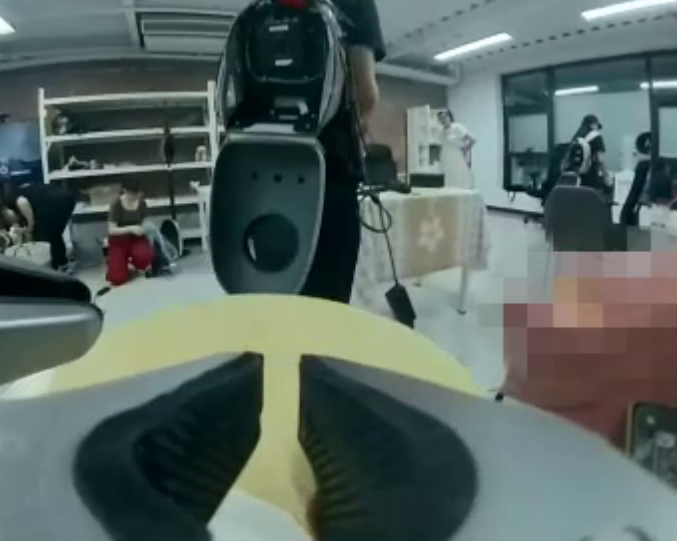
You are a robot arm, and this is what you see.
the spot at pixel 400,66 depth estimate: 4.3 m
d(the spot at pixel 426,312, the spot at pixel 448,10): 3.7 m
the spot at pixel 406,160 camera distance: 5.3 m
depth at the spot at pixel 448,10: 2.9 m
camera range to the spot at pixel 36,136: 2.1 m
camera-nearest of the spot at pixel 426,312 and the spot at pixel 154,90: the spot at pixel 426,312
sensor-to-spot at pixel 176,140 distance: 3.1 m
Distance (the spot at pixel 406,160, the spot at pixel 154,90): 4.4 m
